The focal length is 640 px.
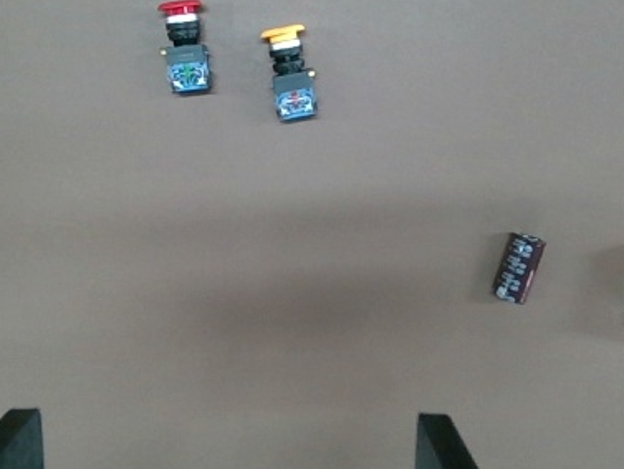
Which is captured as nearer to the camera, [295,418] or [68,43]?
[68,43]

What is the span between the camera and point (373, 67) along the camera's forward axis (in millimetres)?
576

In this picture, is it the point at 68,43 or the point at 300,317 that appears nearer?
the point at 68,43

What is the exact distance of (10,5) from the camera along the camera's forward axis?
0.551 m

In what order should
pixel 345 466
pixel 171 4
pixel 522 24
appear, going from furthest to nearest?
pixel 345 466, pixel 522 24, pixel 171 4

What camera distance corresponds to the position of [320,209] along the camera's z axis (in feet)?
1.986

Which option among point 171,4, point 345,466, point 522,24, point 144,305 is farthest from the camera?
point 345,466

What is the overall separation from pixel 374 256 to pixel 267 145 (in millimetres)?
147

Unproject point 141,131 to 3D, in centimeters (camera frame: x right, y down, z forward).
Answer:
(-15.8, -9.5, 58.3)

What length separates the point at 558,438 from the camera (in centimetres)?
66.8

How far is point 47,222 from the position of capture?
0.599 metres

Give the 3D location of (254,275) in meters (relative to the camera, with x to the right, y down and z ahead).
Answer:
(-0.056, 0.039, 0.618)

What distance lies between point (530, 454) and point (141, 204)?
462mm

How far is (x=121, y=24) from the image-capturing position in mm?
559

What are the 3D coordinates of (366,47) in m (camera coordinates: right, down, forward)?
(0.049, -0.169, 0.572)

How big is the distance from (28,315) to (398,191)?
1.242 ft

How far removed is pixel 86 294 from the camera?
61.7 centimetres

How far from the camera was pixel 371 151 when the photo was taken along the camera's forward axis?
1.949 feet

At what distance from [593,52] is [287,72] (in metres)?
0.277

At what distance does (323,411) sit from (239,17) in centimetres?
39.0

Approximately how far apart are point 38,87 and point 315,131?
258 millimetres

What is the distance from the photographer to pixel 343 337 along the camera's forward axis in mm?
636

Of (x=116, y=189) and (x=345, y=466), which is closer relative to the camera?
(x=116, y=189)
